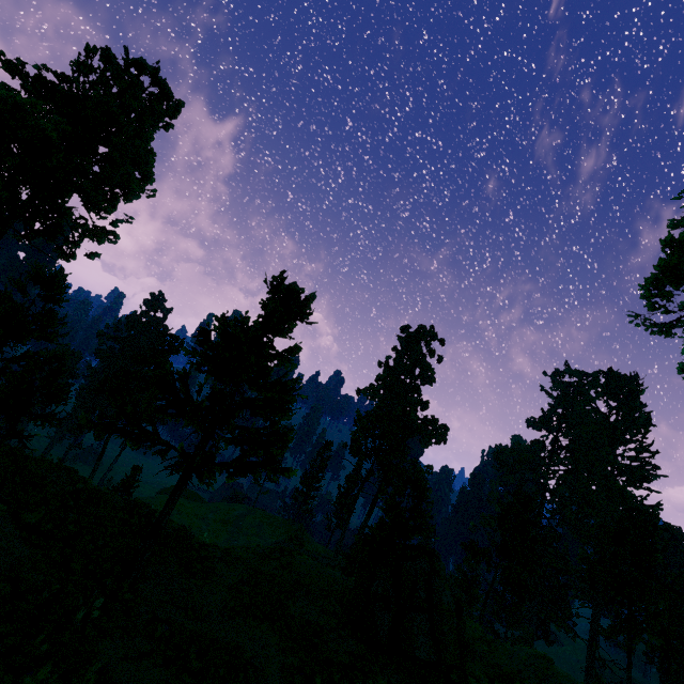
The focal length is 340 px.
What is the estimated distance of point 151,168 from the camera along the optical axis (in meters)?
20.4

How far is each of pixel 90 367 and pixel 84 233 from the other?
62455 millimetres

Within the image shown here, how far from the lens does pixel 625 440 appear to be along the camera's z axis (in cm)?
6731

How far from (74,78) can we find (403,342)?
47290mm

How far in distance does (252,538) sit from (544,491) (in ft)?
181

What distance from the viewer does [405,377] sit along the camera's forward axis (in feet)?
177

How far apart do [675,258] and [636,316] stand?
412 centimetres

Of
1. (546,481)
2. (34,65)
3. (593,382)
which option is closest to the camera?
(34,65)

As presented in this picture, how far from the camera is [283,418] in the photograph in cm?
1307

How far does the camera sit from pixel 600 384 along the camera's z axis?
7175 cm

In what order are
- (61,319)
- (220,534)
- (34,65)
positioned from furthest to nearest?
(220,534) → (34,65) → (61,319)

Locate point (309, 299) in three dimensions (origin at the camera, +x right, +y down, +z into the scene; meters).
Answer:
(-1.26, -1.63, 13.22)

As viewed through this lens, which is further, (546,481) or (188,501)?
(546,481)

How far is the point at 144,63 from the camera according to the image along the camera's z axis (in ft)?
71.3

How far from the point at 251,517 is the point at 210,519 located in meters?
7.07

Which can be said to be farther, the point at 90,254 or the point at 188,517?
the point at 188,517

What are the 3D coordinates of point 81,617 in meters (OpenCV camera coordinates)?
(-6.09, 6.44, 8.01)

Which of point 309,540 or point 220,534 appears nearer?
point 220,534

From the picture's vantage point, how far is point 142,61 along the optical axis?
21688 millimetres

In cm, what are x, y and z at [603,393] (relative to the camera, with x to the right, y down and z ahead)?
(5859, 1162, 7669)

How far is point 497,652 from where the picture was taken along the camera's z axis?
1466cm

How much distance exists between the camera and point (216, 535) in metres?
53.7

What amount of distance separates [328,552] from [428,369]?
126 feet
